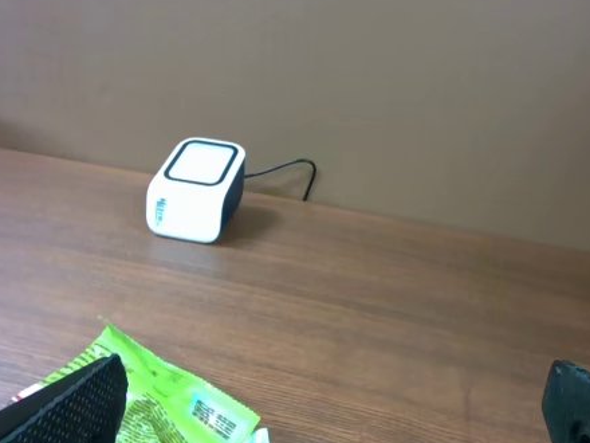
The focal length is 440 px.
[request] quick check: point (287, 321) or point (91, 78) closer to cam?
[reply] Point (287, 321).
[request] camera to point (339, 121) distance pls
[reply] Roughly 58.7 centimetres.
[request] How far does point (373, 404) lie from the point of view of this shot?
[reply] Roughly 31.8 centimetres.
